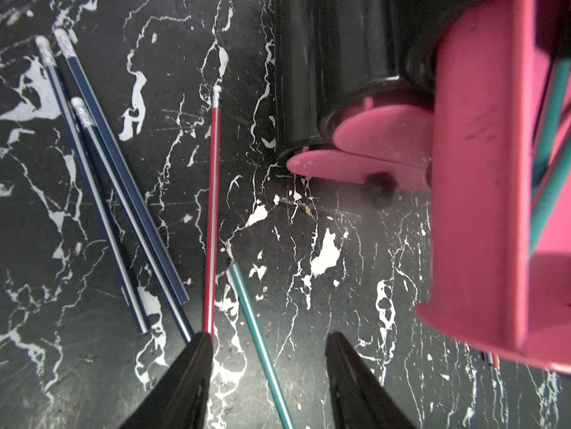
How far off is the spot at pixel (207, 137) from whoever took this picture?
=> about 18.7 cm
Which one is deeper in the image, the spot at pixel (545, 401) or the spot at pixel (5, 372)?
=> the spot at pixel (545, 401)
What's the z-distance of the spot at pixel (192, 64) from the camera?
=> about 19.0 cm
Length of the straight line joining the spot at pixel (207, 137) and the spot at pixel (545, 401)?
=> about 53.5 cm
